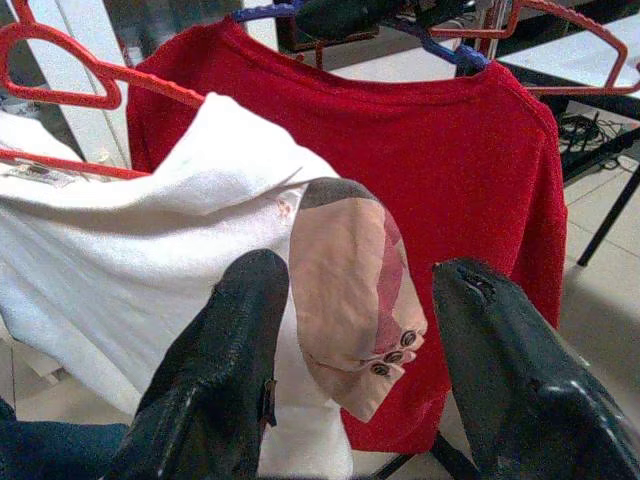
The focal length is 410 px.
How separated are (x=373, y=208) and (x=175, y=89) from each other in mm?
115

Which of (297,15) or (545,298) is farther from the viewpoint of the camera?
(545,298)

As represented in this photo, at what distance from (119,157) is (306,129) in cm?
60.7

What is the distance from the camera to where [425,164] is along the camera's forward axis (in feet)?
1.09

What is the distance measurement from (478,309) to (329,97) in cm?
27.4

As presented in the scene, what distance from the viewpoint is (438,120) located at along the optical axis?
0.31 metres

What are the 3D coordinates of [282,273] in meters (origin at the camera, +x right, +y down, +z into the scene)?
(-0.010, 0.008, 0.099)

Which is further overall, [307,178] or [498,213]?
[498,213]

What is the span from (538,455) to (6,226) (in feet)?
1.05

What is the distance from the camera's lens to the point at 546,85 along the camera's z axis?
1.680 ft

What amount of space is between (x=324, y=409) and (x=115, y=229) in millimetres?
197

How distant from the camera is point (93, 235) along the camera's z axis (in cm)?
25.0

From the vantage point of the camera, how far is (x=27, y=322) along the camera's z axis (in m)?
0.35

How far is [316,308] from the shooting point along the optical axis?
9.68 inches

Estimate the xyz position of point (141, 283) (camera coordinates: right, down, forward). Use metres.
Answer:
(-0.121, 0.028, 0.270)

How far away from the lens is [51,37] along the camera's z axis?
7.83 inches

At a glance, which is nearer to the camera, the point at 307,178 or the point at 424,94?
the point at 307,178

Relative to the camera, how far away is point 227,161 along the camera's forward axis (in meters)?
0.20

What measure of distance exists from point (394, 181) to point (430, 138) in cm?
4.5

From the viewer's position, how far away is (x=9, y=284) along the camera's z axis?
323mm

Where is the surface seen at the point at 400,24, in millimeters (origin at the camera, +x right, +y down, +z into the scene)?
(54, -151, 283)
